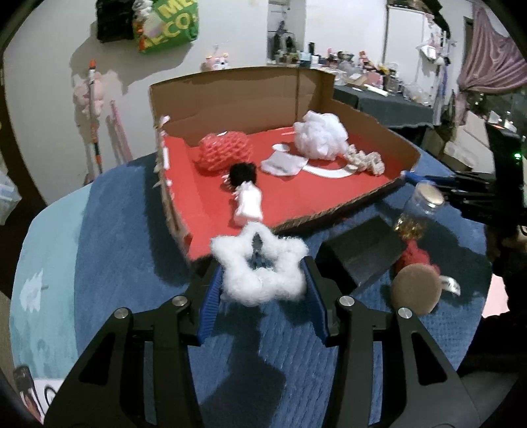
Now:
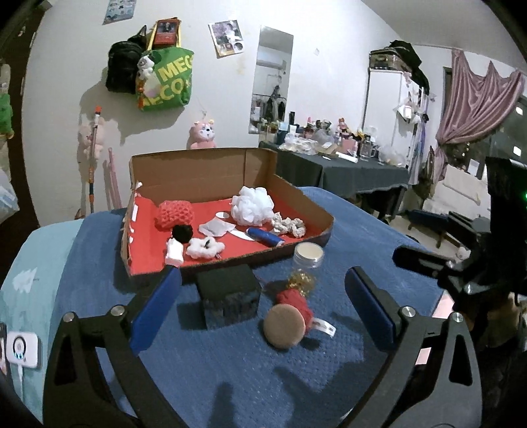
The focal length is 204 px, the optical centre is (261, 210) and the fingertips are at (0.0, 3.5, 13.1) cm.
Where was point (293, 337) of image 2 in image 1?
[430, 302]
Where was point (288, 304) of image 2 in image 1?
[420, 263]
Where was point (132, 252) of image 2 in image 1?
[179, 214]
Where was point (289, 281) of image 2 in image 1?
[401, 232]
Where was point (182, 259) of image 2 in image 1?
[260, 214]
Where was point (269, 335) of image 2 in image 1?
[399, 304]
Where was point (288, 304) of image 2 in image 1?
[419, 262]
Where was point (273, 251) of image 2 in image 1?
[375, 192]
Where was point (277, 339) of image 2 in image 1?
[410, 308]
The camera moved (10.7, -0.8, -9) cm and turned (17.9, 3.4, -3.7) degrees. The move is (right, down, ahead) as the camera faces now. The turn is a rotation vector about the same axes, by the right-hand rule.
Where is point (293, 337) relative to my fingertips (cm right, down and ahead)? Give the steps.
Match in image 1: (430, 302)
Lens distortion: too large to triangulate
Depth ≈ 18.6 cm
Right of the camera ≈ 3.5 cm
Down from the camera ≈ 13.6 cm
Offset = (right, down, depth) − fingertips = (3.5, 13.6, 18.6) − (0.0, 3.5, 13.1) = (3.5, 10.1, 5.5) cm
If I closed now, would that point be between the fingertips? no
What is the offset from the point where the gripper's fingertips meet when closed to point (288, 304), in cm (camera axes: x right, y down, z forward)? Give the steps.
Match in image 1: (420, 263)
Lens distortion: too large to triangulate
Depth ≈ 23.0 cm
Right of the camera ≈ 3.3 cm
Down from the camera ≈ 11.6 cm
Offset = (right, down, depth) − fingertips = (3.3, 11.6, 23.0) − (0.0, 3.5, 13.1) = (3.3, 8.1, 9.9) cm
If I closed now, would that point be between the fingertips? no
